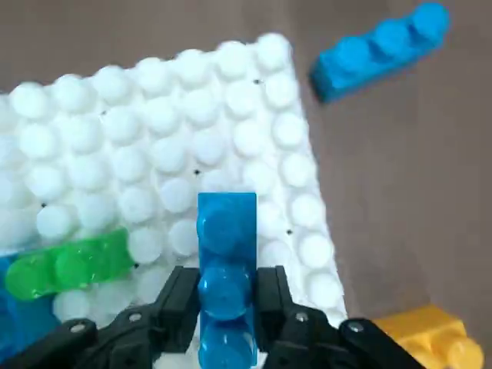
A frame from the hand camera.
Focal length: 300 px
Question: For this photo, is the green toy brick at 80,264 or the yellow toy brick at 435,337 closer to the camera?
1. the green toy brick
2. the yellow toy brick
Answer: 1

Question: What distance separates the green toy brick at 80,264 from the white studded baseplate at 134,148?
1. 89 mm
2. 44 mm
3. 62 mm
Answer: 1

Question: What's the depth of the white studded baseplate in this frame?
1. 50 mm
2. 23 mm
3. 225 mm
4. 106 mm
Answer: 3

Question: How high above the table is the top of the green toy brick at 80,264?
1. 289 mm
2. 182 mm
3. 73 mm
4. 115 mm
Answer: 3

